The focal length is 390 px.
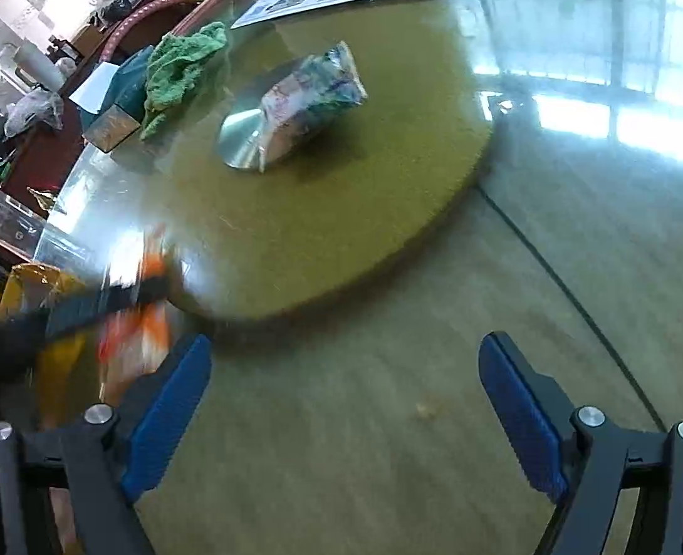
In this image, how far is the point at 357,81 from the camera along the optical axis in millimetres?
210

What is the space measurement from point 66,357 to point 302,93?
27.4 cm

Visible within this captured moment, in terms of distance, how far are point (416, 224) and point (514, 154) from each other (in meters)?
0.07

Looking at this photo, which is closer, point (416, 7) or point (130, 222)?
point (416, 7)

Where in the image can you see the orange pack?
[138, 341]

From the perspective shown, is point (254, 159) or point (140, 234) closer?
point (254, 159)

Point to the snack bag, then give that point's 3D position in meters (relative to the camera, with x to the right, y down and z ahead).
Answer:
(311,103), at (-0.018, -0.105, 0.217)

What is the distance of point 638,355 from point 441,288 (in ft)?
0.33

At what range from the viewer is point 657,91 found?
14.4 centimetres

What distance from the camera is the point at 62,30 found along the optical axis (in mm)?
967

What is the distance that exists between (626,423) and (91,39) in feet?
5.56

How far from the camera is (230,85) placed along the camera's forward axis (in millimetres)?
338

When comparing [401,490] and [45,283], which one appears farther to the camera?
[45,283]

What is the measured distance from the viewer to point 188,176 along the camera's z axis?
304mm

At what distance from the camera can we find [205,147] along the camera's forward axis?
0.31 metres

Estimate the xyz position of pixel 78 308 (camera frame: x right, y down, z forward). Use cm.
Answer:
(-12.0, 1.8, 14.7)

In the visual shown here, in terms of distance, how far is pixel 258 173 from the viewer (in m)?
0.26

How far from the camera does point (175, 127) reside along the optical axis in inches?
14.17

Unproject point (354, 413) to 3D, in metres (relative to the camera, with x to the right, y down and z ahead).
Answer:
(0.006, 0.068, 0.183)
